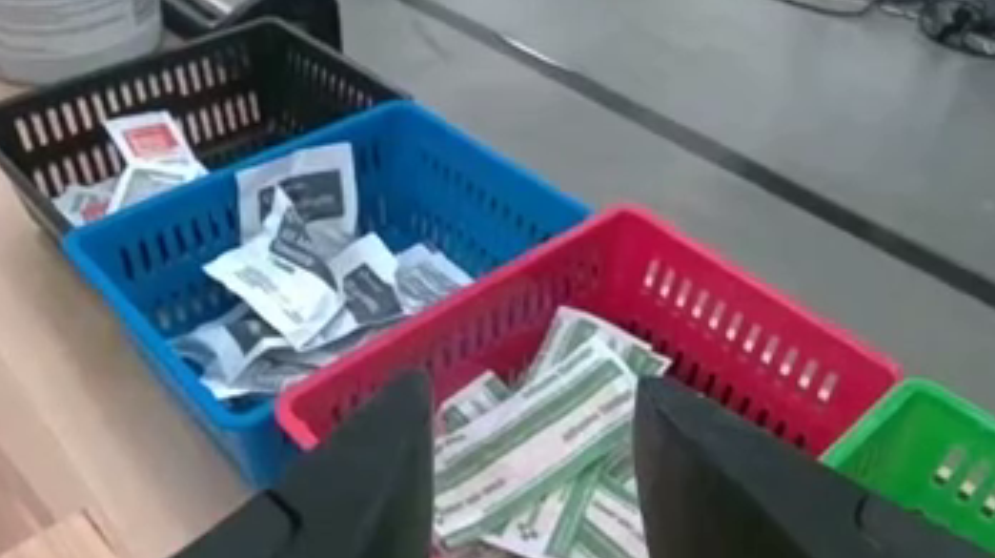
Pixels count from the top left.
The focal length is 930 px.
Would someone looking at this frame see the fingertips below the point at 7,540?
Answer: no
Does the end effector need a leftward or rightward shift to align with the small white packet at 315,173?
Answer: left
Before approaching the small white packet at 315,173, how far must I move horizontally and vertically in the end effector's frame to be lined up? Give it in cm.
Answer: 6.2 to the left, 4.3 down
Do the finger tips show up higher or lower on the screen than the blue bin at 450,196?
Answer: lower
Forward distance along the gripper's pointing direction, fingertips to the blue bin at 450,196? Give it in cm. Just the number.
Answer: 26.9
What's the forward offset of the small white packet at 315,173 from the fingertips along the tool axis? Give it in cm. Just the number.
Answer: 25.6
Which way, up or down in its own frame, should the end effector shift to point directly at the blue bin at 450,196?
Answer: down
